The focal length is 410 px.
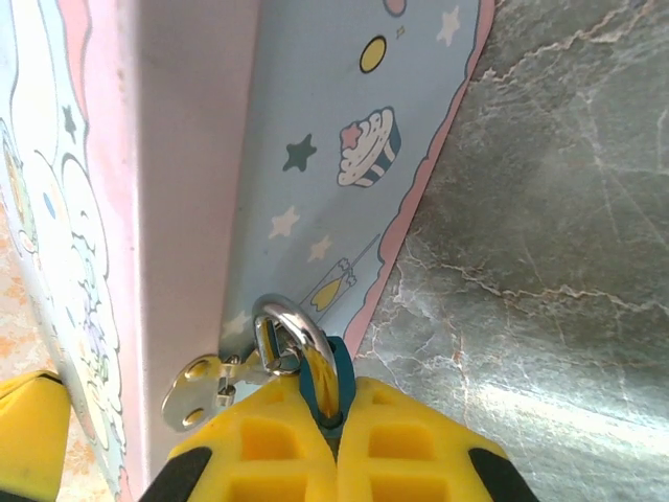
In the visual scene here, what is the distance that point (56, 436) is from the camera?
145 millimetres

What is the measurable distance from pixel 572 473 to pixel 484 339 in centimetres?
3.6

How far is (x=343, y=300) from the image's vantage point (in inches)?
4.32

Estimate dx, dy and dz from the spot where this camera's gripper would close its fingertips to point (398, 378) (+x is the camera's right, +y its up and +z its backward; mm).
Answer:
(19, -7, -38)

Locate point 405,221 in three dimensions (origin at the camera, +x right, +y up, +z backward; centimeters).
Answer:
(1.8, 0.7, -10.9)

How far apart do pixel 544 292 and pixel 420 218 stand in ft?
0.12

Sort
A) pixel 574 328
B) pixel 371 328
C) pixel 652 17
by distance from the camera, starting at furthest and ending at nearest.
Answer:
pixel 371 328 > pixel 574 328 > pixel 652 17

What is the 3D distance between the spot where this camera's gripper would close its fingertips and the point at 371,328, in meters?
0.04

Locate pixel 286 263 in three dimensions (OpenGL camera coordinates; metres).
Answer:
(-0.010, -0.003, -0.080)

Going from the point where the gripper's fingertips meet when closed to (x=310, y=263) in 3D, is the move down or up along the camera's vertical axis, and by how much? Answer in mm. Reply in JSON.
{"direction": "up", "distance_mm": 32}

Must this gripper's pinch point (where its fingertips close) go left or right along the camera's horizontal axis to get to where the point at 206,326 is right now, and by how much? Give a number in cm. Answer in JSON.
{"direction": "left", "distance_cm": 2.4}

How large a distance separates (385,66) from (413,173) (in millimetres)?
33

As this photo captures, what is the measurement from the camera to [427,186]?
4.18 inches

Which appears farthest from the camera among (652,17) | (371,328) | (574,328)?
(371,328)

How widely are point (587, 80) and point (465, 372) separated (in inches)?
2.99

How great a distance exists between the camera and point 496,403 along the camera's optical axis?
0.11m

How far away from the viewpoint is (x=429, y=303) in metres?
0.12

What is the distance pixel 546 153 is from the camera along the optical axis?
84 mm

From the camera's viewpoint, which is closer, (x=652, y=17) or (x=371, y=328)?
(x=652, y=17)

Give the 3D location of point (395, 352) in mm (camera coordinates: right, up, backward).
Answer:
(18, -33, -130)

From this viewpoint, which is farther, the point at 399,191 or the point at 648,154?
the point at 399,191

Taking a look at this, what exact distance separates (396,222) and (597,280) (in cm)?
4.6

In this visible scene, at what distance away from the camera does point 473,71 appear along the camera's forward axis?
9.0cm

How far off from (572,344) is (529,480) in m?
0.04

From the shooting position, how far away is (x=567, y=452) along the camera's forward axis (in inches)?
3.79

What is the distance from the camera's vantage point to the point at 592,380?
88 mm

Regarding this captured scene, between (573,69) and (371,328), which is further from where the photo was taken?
(371,328)
